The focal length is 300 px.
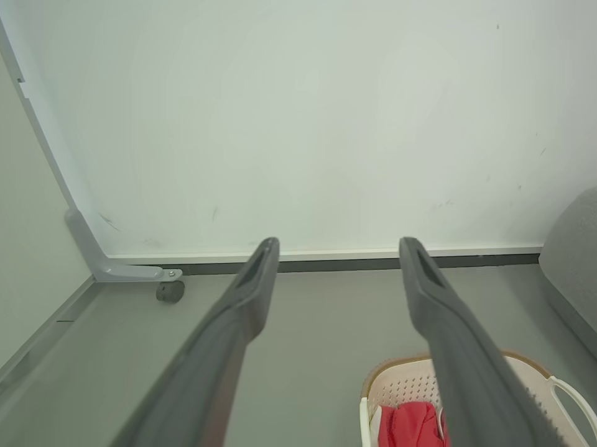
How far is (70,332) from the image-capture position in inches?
28.14

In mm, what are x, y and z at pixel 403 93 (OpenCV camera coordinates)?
(211, -262, 596)

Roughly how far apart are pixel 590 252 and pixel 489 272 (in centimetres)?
28.9

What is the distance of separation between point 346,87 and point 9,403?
872 mm

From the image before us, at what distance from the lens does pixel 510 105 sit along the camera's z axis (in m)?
0.590

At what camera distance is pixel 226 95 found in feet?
2.045

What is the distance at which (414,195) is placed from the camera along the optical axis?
27.78 inches

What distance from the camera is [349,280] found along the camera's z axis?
0.793 metres

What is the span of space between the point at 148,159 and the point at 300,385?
0.566 m

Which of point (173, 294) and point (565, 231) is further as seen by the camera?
point (173, 294)

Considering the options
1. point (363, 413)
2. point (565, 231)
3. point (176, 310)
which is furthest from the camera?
point (176, 310)

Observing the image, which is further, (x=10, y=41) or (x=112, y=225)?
(x=112, y=225)

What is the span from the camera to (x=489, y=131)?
24.39 inches

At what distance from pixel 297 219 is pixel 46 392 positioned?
0.601 meters

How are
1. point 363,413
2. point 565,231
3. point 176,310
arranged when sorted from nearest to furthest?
point 363,413 < point 565,231 < point 176,310

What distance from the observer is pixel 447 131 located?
626mm

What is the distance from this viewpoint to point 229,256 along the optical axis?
81.1 cm

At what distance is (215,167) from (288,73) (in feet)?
0.830

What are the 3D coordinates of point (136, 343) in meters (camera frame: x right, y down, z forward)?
(-0.345, 0.258, 0.678)

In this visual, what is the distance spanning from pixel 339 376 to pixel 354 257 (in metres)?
0.308

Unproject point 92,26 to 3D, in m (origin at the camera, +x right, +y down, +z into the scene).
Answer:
(-0.361, -0.348, 0.575)

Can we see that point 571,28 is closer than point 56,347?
Yes

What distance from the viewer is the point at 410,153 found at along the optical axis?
0.655 metres
